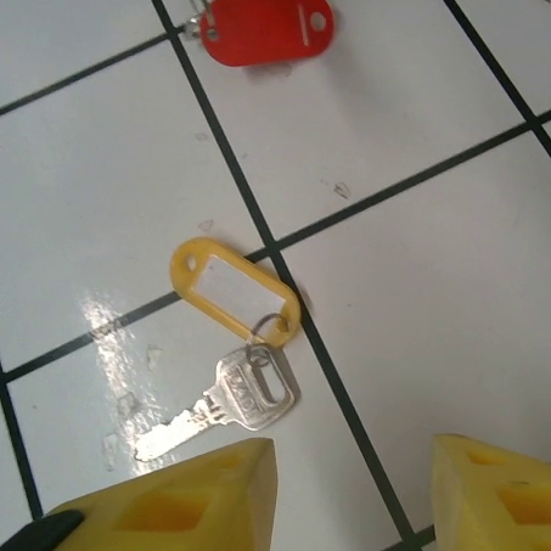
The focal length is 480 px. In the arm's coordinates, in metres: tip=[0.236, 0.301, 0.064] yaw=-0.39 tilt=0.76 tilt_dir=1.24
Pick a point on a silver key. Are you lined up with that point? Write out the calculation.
Silver key: at (231, 405)
Spot straight below the gripper: (361, 451)
Error right in the image ~ -0.040 m
Error up in the image ~ 0.014 m
Image right, in the arm's axes = (cos(yaw), sin(yaw)) = (cos(-0.39), sin(-0.39)) = (0.925, -0.380)
Image up, in the arm's axes = (-sin(yaw), cos(yaw)) = (0.380, 0.925)
Move = error right * image right + error up * image up = -0.040 * (0.925, -0.380) + 0.014 * (0.380, 0.925) = (-0.032, 0.028) m
Target = tip + move = (0.236, 0.301) + (-0.032, 0.028) = (0.204, 0.329) m
Length of the move = sqrt((-0.032)**2 + 0.028**2) = 0.043 m
Lined up (within 0.02 m)? 0.043 >= 0.02, so no
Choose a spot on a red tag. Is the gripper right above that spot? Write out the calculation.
Red tag: at (266, 26)
Spot straight below the gripper: (361, 451)
Error right in the image ~ -0.030 m
Error up in the image ~ 0.146 m
Image right, in the arm's axes = (cos(yaw), sin(yaw)) = (cos(-0.39), sin(-0.39)) = (0.925, -0.380)
Image up, in the arm's axes = (-sin(yaw), cos(yaw)) = (0.380, 0.925)
Move = error right * image right + error up * image up = -0.030 * (0.925, -0.380) + 0.146 * (0.380, 0.925) = (0.028, 0.146) m
Target = tip + move = (0.236, 0.301) + (0.028, 0.146) = (0.264, 0.447) m
Length of the move = sqrt(0.028**2 + 0.146**2) = 0.149 m
Lined up (within 0.02 m)? 0.149 >= 0.02, so no
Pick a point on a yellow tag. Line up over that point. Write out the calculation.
Yellow tag: at (234, 291)
Spot straight below the gripper: (361, 451)
Error right in the image ~ -0.040 m
Error up in the image ~ 0.051 m
Image right, in the arm's axes = (cos(yaw), sin(yaw)) = (cos(-0.39), sin(-0.39)) = (0.925, -0.380)
Image up, in the arm's axes = (-sin(yaw), cos(yaw)) = (0.380, 0.925)
Move = error right * image right + error up * image up = -0.040 * (0.925, -0.380) + 0.051 * (0.380, 0.925) = (-0.018, 0.062) m
Target = tip + move = (0.236, 0.301) + (-0.018, 0.062) = (0.218, 0.363) m
Length of the move = sqrt((-0.018)**2 + 0.062**2) = 0.065 m
Lined up before the move (within 0.02 m)? 0.065 >= 0.02, so no
